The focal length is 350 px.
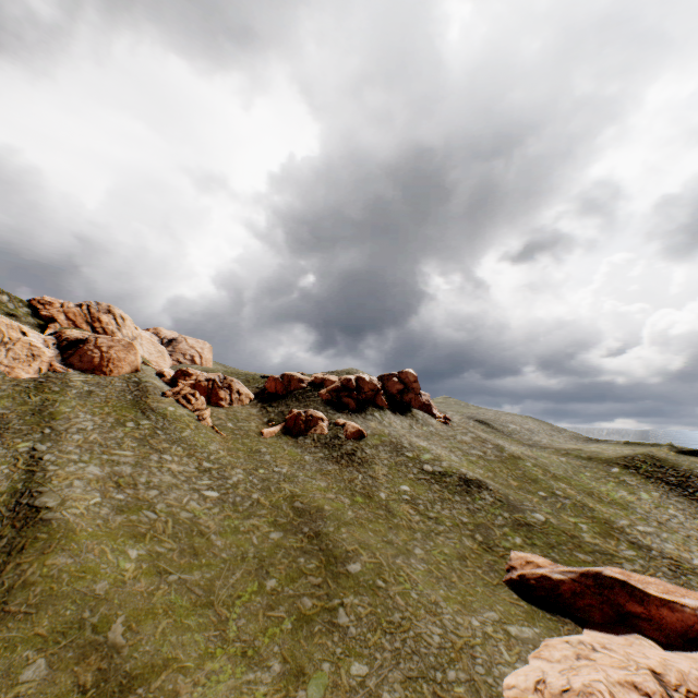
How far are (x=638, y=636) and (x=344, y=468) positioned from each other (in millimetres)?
27854

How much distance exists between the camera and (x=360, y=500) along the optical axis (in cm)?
3628

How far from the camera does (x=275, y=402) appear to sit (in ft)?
194

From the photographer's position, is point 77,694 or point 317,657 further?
point 317,657

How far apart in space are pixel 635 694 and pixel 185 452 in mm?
38687

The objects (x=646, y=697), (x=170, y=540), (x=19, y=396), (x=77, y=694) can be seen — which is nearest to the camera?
(x=77, y=694)

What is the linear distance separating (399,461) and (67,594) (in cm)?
3363

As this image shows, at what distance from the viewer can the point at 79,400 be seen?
3994cm

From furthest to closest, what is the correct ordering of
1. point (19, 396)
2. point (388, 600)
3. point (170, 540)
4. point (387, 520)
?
1. point (19, 396)
2. point (387, 520)
3. point (170, 540)
4. point (388, 600)

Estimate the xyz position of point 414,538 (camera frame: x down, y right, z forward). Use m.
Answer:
(17.32, 6.04, 31.94)

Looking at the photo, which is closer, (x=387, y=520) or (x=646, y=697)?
(x=646, y=697)

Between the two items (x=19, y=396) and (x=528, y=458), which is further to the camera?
(x=528, y=458)

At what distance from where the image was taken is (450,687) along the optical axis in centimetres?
1911

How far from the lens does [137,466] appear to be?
107 ft

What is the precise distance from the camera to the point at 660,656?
21.4 metres

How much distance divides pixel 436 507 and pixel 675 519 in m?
30.4

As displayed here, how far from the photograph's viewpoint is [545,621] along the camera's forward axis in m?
25.7

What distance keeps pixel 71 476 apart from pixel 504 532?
1555 inches

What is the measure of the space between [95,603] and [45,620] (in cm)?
215

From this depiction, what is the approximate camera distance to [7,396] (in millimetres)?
37094

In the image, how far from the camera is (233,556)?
2617cm

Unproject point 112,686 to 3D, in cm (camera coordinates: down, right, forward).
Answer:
(1591, -1113, 1645)

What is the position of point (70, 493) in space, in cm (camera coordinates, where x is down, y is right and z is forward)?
(1088, -2097, 2627)
